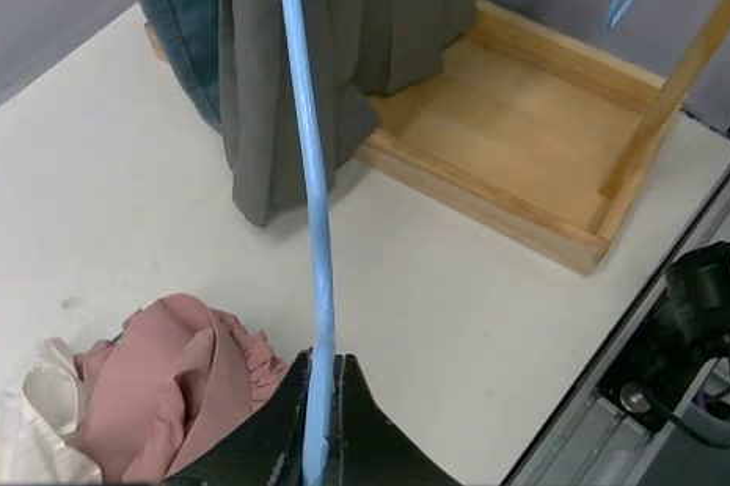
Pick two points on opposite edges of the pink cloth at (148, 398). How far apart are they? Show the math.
Real size ~ 14.1 cm
Opposite edges: (81, 449), (243, 328)
Size in the image = sqrt((243 - 81)**2 + (449 - 328)**2) = 202 px
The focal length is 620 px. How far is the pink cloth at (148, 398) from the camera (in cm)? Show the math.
Distance from the camera = focal length * real size / size in the image = 620 * 14.1 / 202 = 43.3 cm
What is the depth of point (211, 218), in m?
0.67
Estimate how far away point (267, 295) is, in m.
0.63
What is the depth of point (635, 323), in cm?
61.5
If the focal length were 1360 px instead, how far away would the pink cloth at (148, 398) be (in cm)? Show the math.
Distance from the camera = focal length * real size / size in the image = 1360 * 14.1 / 202 = 94.9 cm
